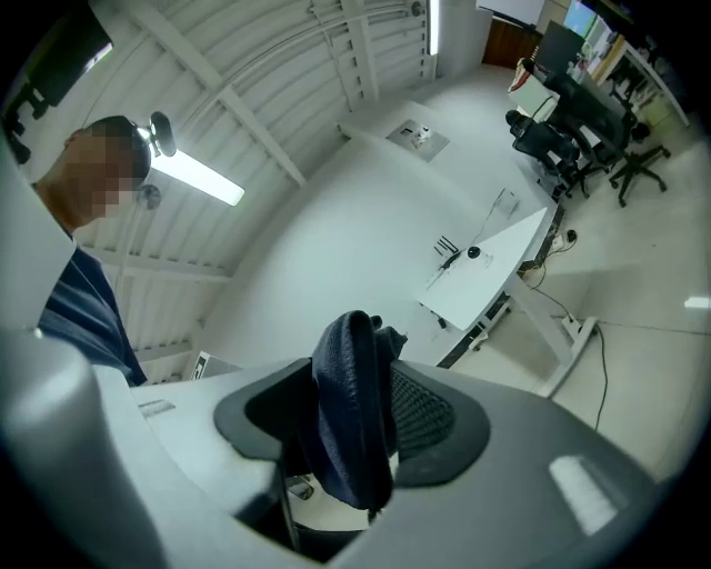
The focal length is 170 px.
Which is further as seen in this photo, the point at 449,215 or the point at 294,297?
the point at 294,297

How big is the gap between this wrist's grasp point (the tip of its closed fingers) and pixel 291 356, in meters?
2.066

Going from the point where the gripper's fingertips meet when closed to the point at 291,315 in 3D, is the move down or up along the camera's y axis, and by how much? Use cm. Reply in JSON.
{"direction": "down", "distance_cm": 36.8}

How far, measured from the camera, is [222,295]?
216.6 centimetres

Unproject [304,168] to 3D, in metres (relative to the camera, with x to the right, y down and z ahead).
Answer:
(-0.624, -1.448, 1.934)

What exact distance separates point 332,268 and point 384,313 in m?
0.725

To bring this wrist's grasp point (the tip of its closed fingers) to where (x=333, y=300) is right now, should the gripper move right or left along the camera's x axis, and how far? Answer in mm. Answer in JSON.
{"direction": "left", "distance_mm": 194}

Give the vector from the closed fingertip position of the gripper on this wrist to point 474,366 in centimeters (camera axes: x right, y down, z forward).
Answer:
(104.4, 68.9, 104.5)

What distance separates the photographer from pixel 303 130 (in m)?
1.528

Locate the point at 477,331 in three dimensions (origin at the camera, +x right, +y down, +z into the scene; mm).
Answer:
(1209, 514, 1381)

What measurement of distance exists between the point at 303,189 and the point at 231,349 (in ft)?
8.119

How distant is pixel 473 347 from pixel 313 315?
5.435 feet

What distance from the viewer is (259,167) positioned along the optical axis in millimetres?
1526

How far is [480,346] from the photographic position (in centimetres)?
126.9

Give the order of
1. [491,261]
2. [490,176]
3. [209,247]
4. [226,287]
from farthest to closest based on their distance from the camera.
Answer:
[226,287] → [209,247] → [490,176] → [491,261]

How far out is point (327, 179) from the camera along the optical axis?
1877mm

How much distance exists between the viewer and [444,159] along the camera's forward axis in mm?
1393

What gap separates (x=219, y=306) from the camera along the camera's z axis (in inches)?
85.46

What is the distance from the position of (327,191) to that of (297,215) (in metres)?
0.460

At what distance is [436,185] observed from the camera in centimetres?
151.6

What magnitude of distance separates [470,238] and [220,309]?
3.337 metres

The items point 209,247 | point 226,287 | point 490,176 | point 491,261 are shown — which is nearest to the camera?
point 491,261

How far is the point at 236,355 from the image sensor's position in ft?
6.716

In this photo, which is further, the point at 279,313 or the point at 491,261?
the point at 279,313

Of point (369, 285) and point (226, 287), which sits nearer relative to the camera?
point (369, 285)

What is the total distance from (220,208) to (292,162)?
998 millimetres

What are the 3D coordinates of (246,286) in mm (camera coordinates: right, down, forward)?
(-1440, 99, 2056)
